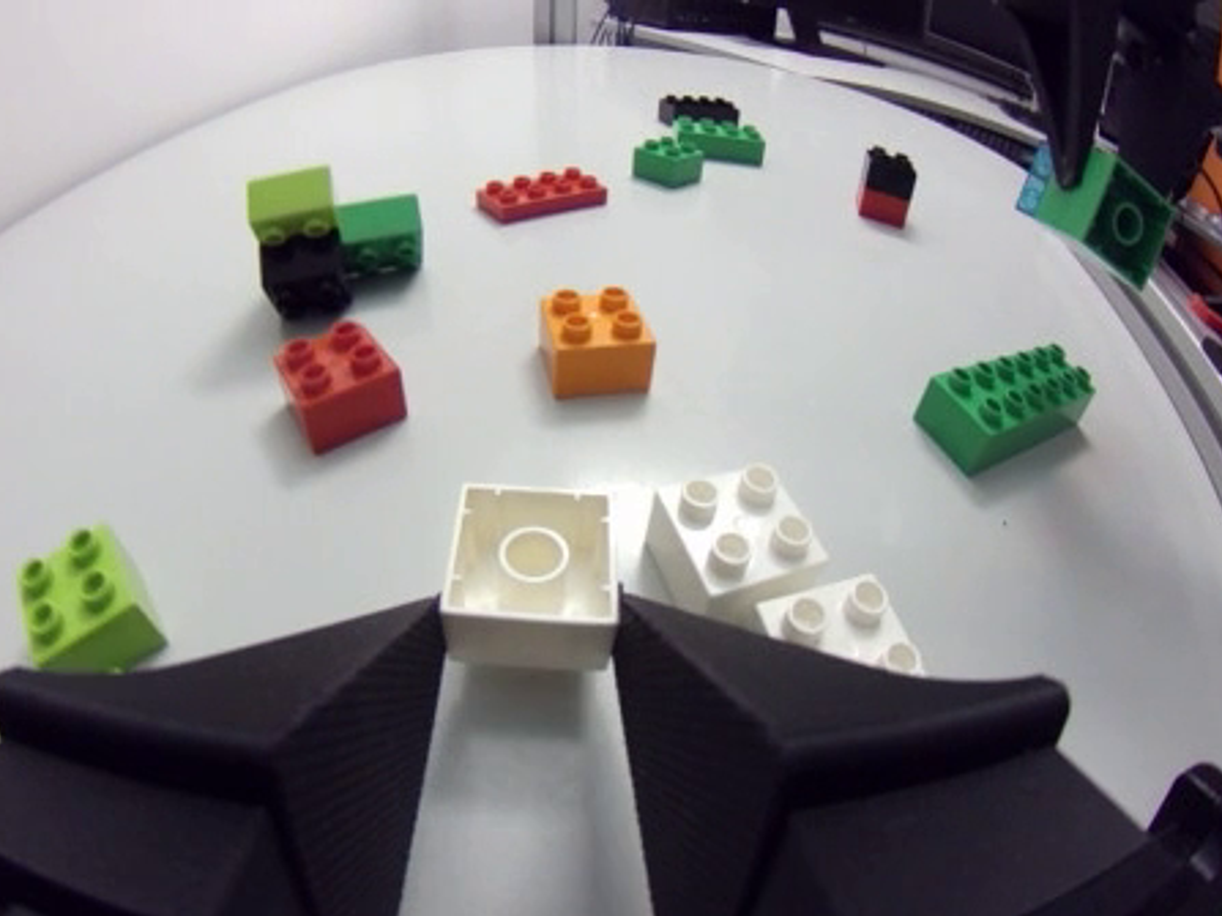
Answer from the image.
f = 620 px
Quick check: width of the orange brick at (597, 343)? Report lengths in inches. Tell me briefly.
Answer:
The orange brick at (597, 343) has a width of 1.4 inches.
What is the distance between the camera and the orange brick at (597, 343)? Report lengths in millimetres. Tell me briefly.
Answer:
The orange brick at (597, 343) has a depth from the camera of 184 millimetres.
